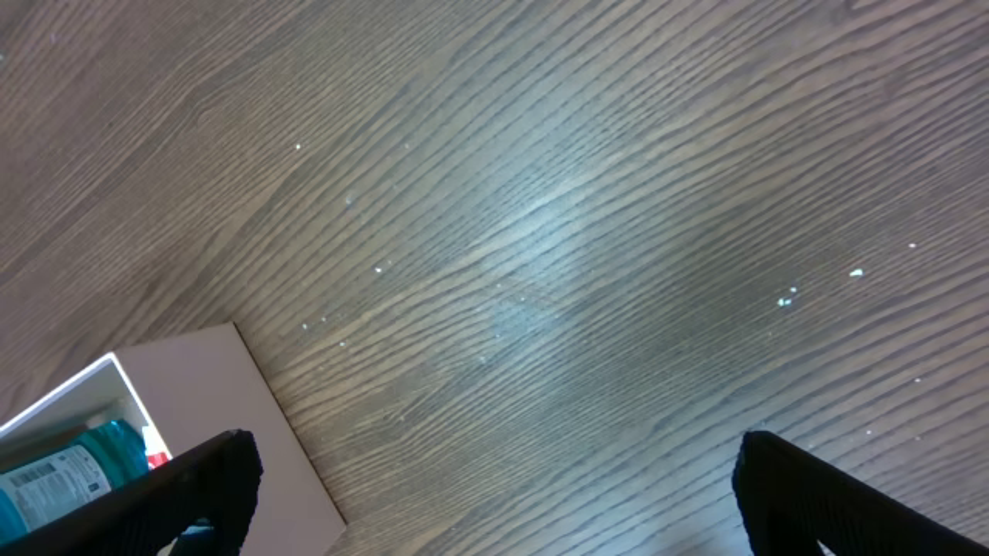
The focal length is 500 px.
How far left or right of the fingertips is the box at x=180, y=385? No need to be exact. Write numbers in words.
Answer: Two hundred two millimetres left
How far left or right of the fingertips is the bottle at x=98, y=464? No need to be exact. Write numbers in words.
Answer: Three hundred six millimetres left
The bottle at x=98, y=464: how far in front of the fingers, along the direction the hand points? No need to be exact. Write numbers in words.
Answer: Two hundred sixteen millimetres
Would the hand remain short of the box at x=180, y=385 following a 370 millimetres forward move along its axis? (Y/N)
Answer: N
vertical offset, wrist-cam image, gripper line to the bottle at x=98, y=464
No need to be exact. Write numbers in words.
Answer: Two hundred twenty-two millimetres down
